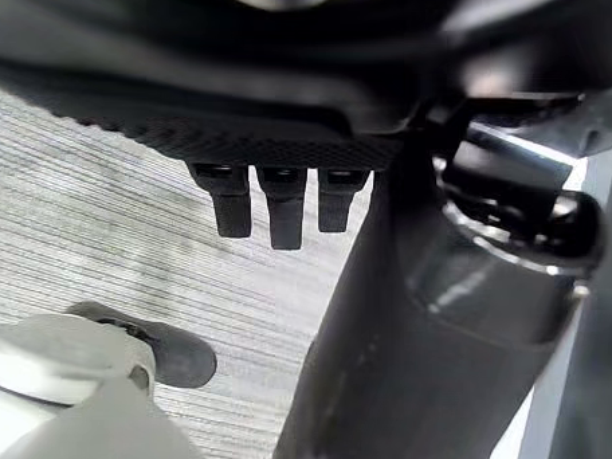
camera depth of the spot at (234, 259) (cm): 58.0
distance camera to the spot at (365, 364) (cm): 7.3
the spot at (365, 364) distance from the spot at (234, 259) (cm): 52.0
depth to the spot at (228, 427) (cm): 57.2
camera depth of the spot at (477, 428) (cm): 6.7
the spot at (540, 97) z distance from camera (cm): 6.0
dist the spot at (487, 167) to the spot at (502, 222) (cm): 0.9
